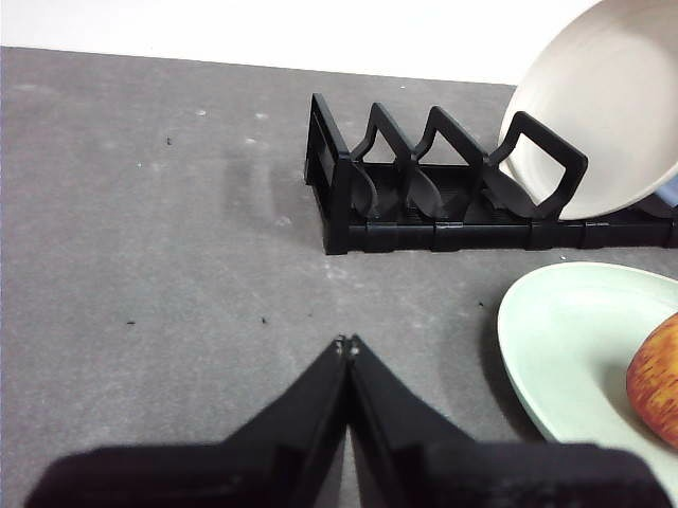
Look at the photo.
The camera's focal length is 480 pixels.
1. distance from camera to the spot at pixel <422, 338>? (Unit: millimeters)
290 mm
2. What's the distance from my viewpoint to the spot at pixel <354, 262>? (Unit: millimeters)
341 mm
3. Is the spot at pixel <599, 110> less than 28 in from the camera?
yes
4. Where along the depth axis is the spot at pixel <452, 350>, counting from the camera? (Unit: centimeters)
28.5 cm
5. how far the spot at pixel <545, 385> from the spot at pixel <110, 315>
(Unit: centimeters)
24.2 cm
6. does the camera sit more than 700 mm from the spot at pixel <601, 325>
no
